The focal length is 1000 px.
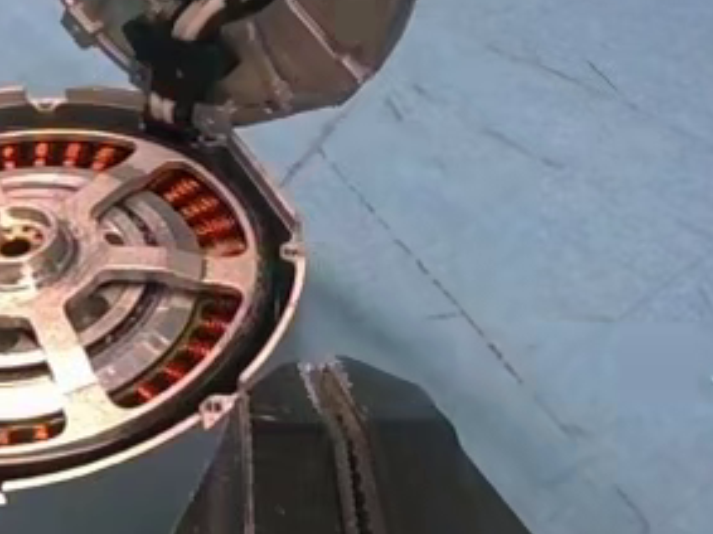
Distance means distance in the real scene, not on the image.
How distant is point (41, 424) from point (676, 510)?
0.357ft

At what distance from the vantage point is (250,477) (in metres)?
0.08

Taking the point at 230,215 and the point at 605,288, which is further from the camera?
the point at 605,288

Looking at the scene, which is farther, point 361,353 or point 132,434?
point 361,353

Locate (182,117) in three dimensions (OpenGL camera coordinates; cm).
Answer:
(-3.2, 2.8, -18.4)

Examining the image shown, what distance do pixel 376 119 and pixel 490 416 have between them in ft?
0.31

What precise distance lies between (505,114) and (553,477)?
0.11 meters

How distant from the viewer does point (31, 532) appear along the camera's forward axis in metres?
0.14

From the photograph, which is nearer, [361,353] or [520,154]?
[361,353]

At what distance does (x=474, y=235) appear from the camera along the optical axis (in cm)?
22.4

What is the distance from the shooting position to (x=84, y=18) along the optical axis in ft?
0.61

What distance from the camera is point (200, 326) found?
0.518 feet

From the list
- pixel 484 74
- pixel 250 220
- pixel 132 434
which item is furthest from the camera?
pixel 484 74

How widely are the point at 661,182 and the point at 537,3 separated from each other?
0.08 metres

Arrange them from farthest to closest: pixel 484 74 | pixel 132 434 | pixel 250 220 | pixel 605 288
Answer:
pixel 484 74 > pixel 605 288 > pixel 250 220 > pixel 132 434

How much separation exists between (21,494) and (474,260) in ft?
0.38

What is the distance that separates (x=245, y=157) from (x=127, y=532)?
7.1cm

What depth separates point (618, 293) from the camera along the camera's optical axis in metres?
0.22

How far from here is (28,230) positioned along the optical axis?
0.17 m

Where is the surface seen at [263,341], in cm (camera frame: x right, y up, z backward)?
(-1.5, -1.2, -15.5)

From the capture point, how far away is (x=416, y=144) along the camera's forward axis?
247mm

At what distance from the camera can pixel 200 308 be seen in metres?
0.16

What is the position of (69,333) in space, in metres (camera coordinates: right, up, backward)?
(-0.045, -0.011, -0.152)
